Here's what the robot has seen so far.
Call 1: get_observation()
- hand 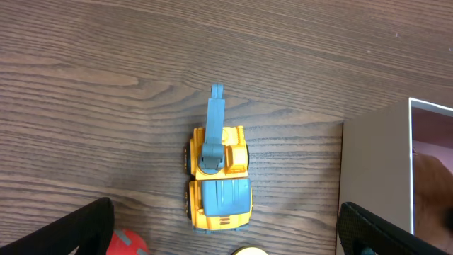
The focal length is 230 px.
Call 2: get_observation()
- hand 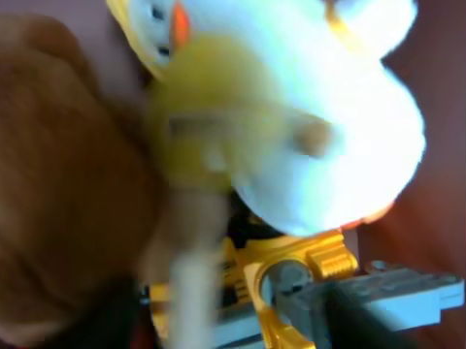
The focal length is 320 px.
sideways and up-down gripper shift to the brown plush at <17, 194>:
5.5 centimeters to the left; 3.2 centimeters up
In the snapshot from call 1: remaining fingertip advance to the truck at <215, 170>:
9.0 centimeters
